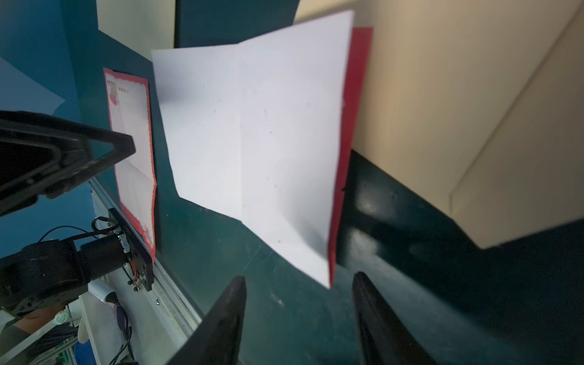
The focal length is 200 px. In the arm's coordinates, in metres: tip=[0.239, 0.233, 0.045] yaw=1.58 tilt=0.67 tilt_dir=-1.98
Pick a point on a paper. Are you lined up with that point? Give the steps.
Paper: pixel (250, 99)
Going straight down, the gripper lands at: (326, 253)
Error right in the picture ≈ -0.052 m
Error up in the picture ≈ 0.084 m
Picture right, in the arm's axes = (cos(yaw), sin(yaw)) = (cos(1.58), sin(1.58)) = (-0.009, 1.000)
Picture up, in the arm's axes = (-sin(yaw), cos(yaw)) = (-1.000, -0.009)
Move = error right * picture right + error up * picture up = -0.052 * (-0.009, 1.000) + 0.084 * (-1.000, -0.009) = (-0.084, -0.053) m
Target = tip + move = (0.239, 0.233) + (-0.084, -0.053) = (0.155, 0.180) m
Length of the move = sqrt((-0.084)^2 + (-0.053)^2) = 0.099 m
Lined up (within 0.02 m)? 0.099 >= 0.02, so no
